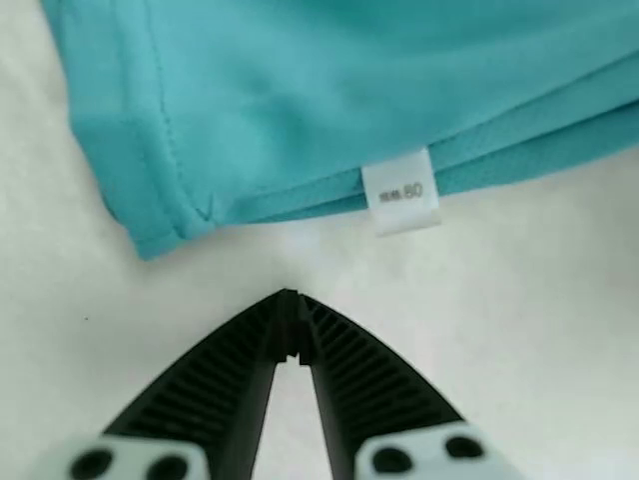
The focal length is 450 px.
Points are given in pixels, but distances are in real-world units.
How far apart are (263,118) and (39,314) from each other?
87 millimetres

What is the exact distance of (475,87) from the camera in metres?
0.10

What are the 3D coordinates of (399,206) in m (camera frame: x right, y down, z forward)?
(0.019, -0.008, 0.107)

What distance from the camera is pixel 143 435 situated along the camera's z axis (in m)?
0.08

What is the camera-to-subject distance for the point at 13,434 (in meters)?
0.14

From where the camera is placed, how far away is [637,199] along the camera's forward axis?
11.0 cm

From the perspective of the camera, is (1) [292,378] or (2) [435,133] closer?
(2) [435,133]

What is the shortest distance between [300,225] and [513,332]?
0.210 ft

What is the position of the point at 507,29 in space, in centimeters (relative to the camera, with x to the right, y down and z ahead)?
(4.2, -4.7, 10.1)

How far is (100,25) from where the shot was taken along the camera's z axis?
0.349 ft

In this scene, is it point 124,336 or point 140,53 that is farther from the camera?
point 124,336

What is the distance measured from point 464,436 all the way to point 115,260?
0.321 feet

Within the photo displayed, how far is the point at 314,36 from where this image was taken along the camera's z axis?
0.347ft

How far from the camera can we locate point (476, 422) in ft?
0.42

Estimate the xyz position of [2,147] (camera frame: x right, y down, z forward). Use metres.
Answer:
(-0.084, -0.024, 0.119)

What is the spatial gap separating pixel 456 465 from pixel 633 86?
0.09m

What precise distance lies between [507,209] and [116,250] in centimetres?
10.4

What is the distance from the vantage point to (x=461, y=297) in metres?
0.12

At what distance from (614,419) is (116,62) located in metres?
0.16

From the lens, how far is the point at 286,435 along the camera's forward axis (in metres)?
0.14

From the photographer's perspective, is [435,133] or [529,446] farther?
[529,446]
